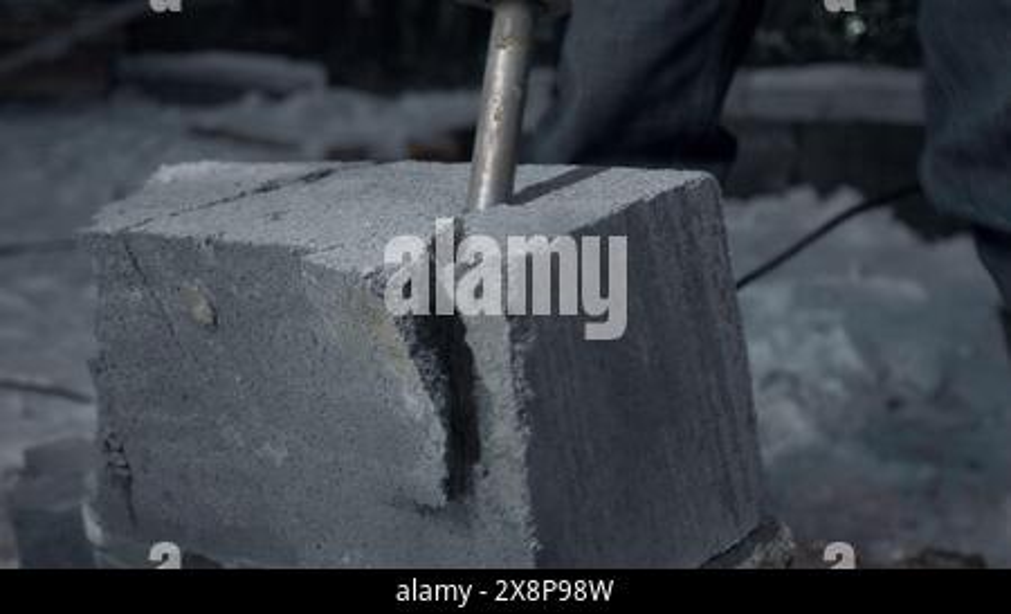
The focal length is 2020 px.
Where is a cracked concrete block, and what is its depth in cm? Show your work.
Pixel: (410, 401)
Endpoints: (99, 360), (747, 401)
Size in the image = √((747 − 99)² + (401 − 360)²) = 649 px
Real size ≈ 38.0 cm
Distance = focal length × real size / size in the image = 2020 × 38.0 / 649 = 118.3 cm
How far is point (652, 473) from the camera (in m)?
1.172
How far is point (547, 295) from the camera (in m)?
1.094
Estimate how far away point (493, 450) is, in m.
1.117
